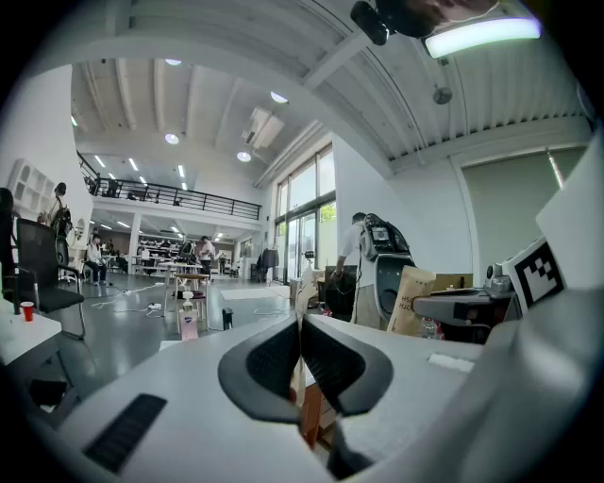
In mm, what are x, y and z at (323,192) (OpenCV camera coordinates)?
(625, -1409, 3845)

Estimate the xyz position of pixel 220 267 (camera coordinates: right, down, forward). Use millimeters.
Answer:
(-3689, 1114, 6023)

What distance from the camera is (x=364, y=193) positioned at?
2498 mm

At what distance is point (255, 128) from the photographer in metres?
3.542

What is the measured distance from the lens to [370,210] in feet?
7.866

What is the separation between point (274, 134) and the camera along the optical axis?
161.96 inches

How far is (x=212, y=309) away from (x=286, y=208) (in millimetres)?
4105

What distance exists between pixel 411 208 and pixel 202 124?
6973mm

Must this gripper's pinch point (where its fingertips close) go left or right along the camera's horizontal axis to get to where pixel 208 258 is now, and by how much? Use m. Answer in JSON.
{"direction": "left", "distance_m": 3.016}

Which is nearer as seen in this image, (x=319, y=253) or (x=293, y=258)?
(x=319, y=253)

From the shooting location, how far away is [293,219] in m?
4.846

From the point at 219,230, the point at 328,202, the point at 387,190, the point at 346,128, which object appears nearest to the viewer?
the point at 346,128

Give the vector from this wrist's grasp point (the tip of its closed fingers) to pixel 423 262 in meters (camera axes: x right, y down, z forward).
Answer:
(1.754, 0.228, 1.575)

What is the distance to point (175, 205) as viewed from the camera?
4.457 m

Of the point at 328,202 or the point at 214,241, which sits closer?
the point at 328,202

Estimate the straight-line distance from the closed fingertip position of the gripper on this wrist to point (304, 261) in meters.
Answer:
4.214

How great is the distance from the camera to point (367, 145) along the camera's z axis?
1.509 m

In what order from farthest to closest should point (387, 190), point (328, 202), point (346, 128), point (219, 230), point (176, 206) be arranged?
point (219, 230) → point (176, 206) → point (328, 202) → point (387, 190) → point (346, 128)

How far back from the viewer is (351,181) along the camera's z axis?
8.963 ft

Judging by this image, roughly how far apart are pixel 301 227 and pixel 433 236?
3470mm

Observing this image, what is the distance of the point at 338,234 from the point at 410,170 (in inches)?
69.91

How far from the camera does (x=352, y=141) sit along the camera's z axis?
1.465m

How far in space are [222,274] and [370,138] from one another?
22.897 feet

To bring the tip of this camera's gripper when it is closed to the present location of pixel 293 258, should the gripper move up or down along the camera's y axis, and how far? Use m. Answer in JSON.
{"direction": "down", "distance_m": 0.474}

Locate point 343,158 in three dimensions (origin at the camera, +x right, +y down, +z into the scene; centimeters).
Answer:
(97.9, -191.9, 290.5)

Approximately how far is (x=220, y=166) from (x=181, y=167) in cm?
173.9

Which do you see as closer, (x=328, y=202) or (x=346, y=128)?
(x=346, y=128)
